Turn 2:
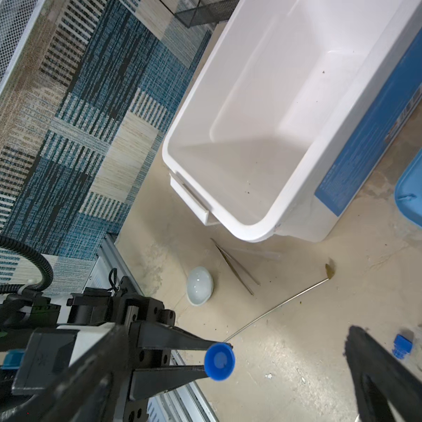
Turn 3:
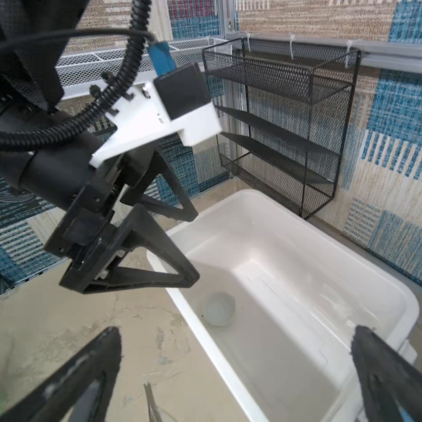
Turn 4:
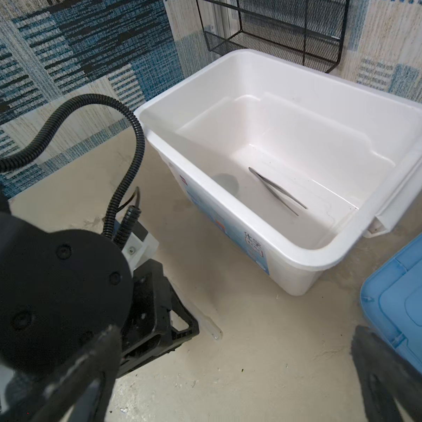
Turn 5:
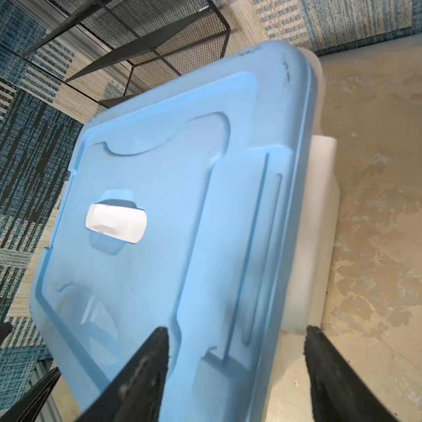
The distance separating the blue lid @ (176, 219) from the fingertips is 0.087 m.
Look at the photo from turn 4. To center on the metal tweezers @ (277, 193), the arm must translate right.
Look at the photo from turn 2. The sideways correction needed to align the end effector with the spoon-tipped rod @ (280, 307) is 0.067 m to the right.
